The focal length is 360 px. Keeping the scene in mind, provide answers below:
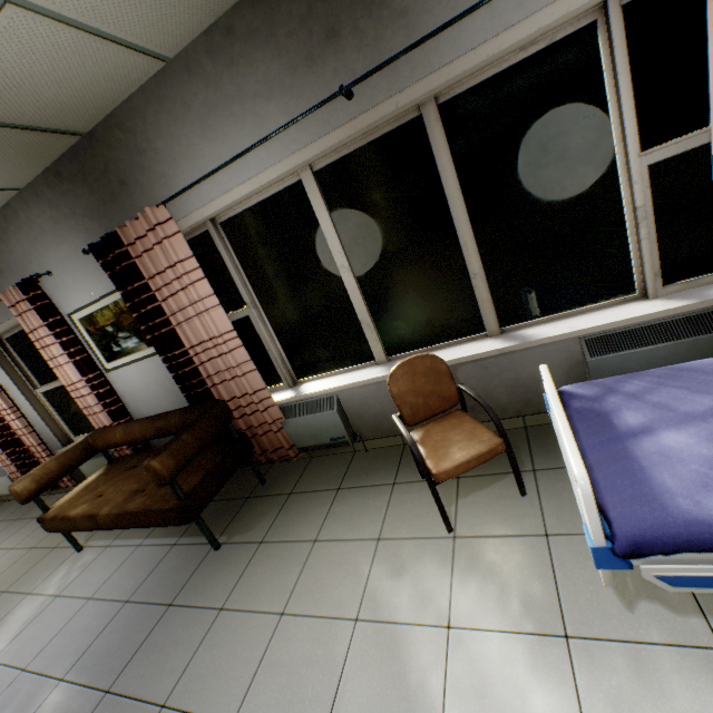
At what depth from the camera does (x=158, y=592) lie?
106 inches

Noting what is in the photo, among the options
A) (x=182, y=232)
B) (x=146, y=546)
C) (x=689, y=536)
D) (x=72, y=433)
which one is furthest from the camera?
(x=72, y=433)

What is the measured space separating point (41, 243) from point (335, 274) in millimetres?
2971

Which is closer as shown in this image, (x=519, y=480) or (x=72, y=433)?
(x=519, y=480)

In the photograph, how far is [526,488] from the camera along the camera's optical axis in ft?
7.38

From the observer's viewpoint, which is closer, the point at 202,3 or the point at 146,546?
the point at 202,3

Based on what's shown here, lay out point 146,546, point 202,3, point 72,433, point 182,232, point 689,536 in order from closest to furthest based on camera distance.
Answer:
point 689,536, point 202,3, point 182,232, point 146,546, point 72,433

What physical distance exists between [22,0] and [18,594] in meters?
4.63

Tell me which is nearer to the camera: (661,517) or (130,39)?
(661,517)

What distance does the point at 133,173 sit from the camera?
2.85m

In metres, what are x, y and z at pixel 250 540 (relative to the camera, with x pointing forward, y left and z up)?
(2.82, 0.84, -1.46)

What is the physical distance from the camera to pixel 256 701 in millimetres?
1737

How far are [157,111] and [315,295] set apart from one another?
172 centimetres

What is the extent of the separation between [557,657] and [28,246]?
5.12m

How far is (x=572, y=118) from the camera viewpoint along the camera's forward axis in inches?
81.4

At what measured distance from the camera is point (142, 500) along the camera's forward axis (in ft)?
9.60

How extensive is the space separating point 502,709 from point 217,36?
149 inches

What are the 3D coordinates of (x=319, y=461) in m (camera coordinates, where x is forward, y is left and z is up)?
(3.47, 0.36, -1.03)

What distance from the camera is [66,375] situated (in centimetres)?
389

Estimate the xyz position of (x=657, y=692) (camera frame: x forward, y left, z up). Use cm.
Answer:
(125, -106, -118)

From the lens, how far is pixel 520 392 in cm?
268

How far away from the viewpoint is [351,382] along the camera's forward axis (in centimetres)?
297

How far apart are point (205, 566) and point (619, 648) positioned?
2623 mm
